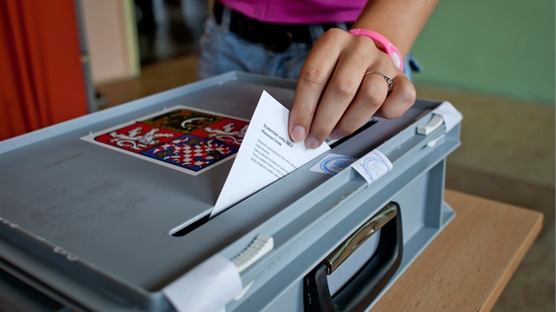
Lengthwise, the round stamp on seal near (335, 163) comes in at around 3.5 cm.
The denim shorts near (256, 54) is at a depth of 111.8 cm.
